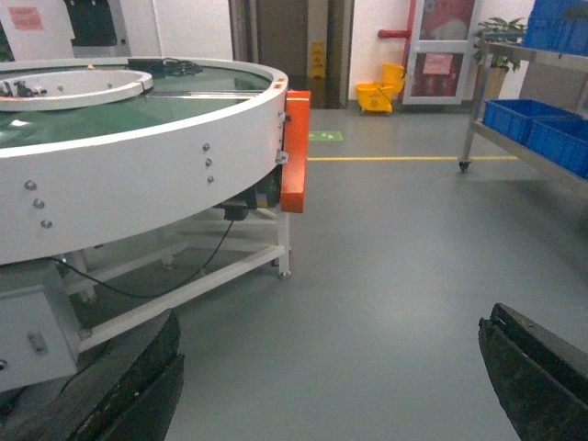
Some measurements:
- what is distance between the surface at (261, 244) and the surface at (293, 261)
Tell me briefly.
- Approximately 0.23 metres.
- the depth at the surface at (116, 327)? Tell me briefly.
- Depth: 1.25 metres.
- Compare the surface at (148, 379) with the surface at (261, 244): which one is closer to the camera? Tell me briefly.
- The surface at (148, 379) is nearer.
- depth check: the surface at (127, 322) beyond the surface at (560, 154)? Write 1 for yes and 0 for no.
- 0
